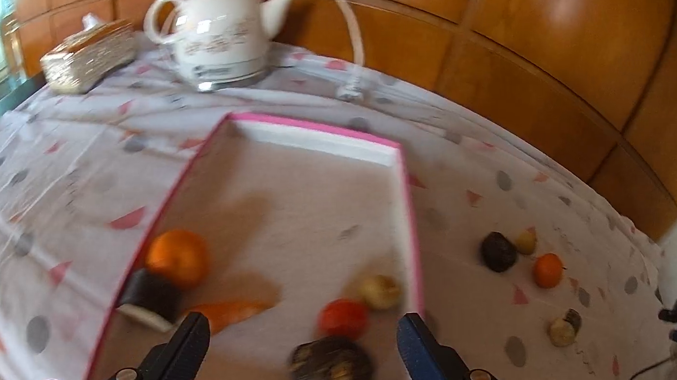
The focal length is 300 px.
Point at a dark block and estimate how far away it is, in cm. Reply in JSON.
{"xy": [151, 297], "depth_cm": 15.5}
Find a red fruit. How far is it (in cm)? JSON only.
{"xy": [344, 317], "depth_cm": 17.4}
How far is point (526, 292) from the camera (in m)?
0.241
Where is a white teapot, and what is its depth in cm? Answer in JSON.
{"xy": [223, 39], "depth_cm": 32.8}
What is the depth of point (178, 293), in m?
0.172
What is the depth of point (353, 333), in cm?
17.2
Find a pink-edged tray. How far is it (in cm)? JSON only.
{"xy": [406, 208], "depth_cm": 23.3}
